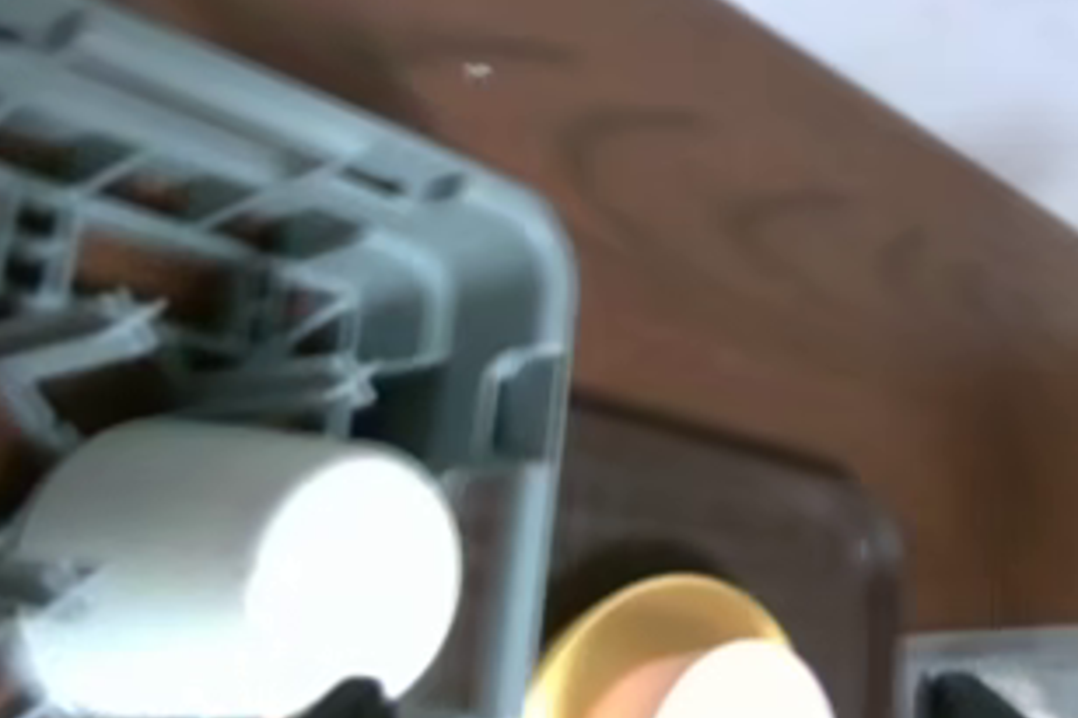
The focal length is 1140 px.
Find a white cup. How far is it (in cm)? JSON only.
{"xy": [260, 541], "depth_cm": 22.7}
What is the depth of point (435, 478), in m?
0.309
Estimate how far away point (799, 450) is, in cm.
54.1
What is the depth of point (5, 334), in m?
0.278
